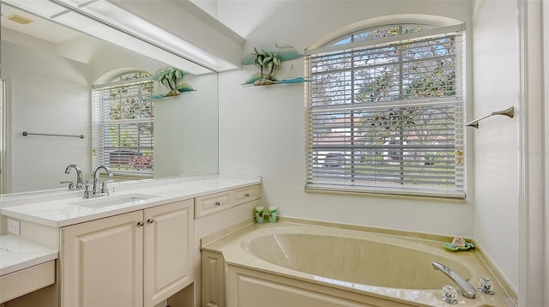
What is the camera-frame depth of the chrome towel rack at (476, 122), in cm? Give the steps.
Edge pixels: (465, 126), (514, 111)
Real size across the line of sight ≈ 22.9 cm
Apparent size = √((514 - 465)² + (126 - 111)²) = 51 px
Focal length ≈ 270 px
Distance from the camera = focal length · real size / apparent size = 270 · 22.9 / 51 = 121.2 cm
